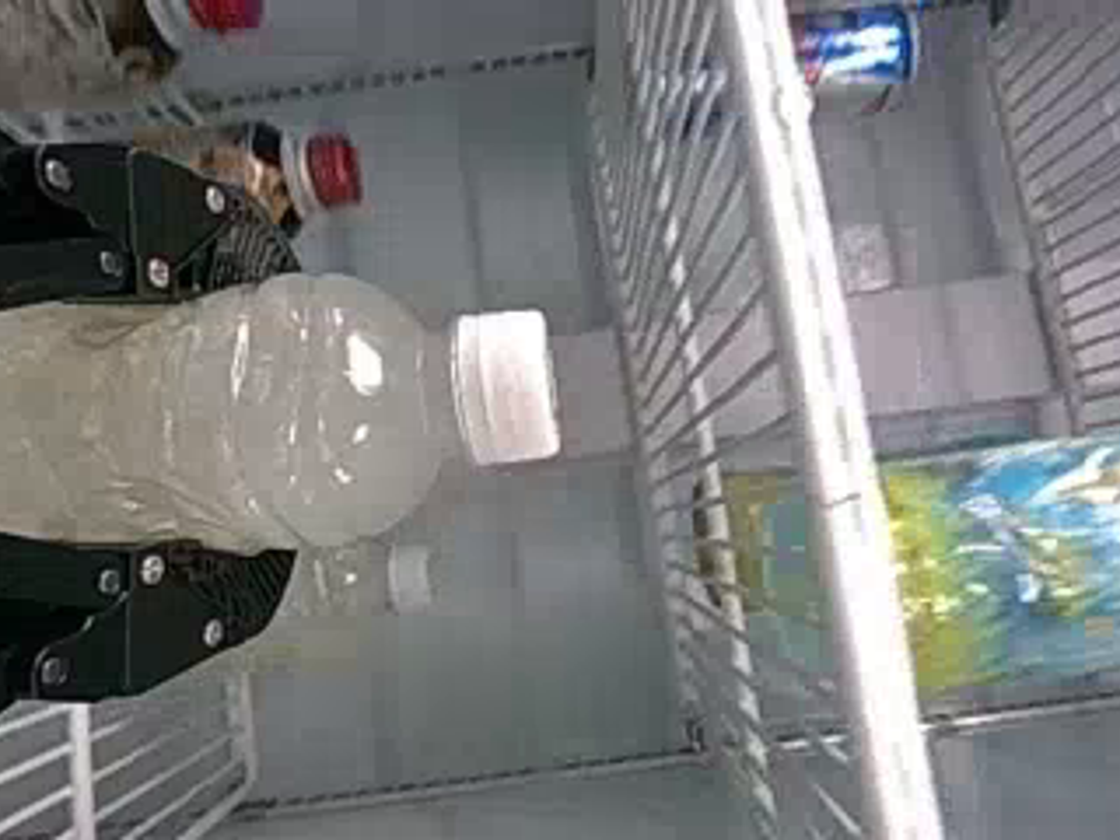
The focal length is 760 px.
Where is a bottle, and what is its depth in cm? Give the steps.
Location: (243, 421)
Endpoints: (222, 290), (246, 552)
Apparent size = √((246 − 222)² + (552 − 290)²) = 263 px
Actual size ≈ 4.9 cm
Depth = focal length × actual size / apparent size = 760 × 4.9 / 263 = 14.2 cm
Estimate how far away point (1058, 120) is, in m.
0.495
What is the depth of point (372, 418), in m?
0.140
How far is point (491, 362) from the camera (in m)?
0.145
